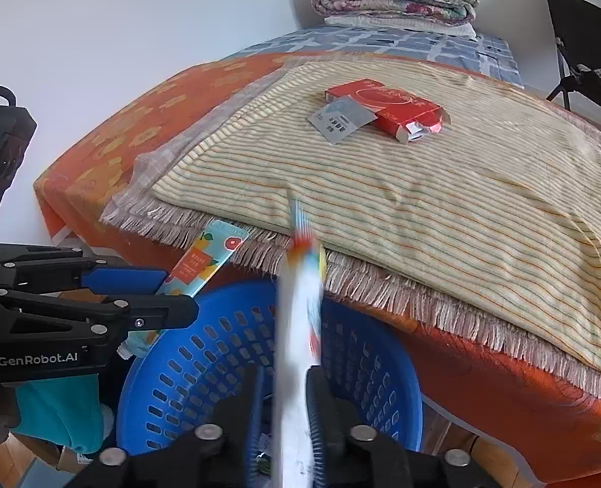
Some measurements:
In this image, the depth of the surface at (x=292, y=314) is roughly 12.4 centimeters.
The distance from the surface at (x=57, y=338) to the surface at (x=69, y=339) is 0.5 centimeters.
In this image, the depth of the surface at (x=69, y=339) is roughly 8.6 centimeters.
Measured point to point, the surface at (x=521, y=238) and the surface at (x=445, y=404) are 17.0 centimeters apart.
